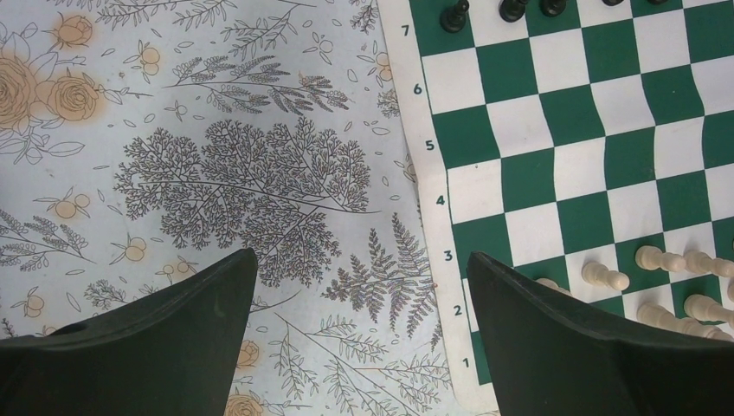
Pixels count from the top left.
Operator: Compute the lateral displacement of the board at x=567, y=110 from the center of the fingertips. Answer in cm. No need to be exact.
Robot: 13 cm right
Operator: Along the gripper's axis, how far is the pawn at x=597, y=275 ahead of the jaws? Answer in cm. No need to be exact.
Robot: 4 cm
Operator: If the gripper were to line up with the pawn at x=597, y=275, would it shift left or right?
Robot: right
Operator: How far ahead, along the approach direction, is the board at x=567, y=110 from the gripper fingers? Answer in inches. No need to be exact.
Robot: 5 in
